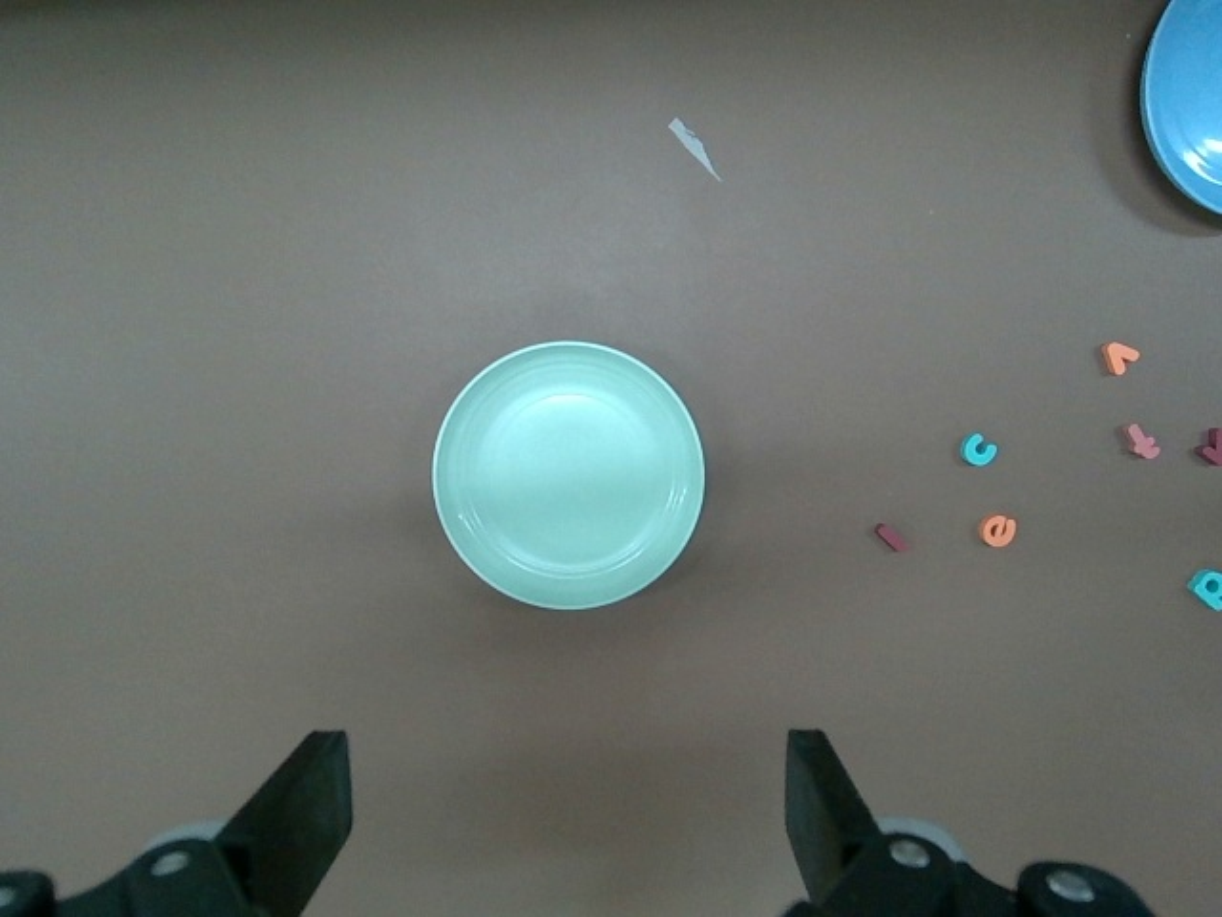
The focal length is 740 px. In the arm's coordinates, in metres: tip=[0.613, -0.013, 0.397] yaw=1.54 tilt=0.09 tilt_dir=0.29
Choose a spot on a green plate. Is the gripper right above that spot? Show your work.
Green plate: at (566, 459)
Where the gripper would land: (588, 459)
Gap right in the image ≈ -0.017 m
Gap up in the image ≈ 0.000 m
Image right, in the arm's axes = (cos(yaw), sin(yaw)) = (cos(1.54), sin(1.54)) = (0.031, 1.000)
Image up, in the arm's axes = (-sin(yaw), cos(yaw)) = (-1.000, 0.031)
Move = gap right × image right + gap up × image up = -0.017 × (0.031, 1.000) + 0.000 × (-1.000, 0.031) = (-0.001, -0.017) m
New position = tip + move = (0.613, -0.013) + (-0.001, -0.017) = (0.612, -0.030) m
Length of the move = √((-0.001)² + (-0.017)²) = 0.017 m
Lined up (within 0.02 m)? 0.017 < 0.02, so yes
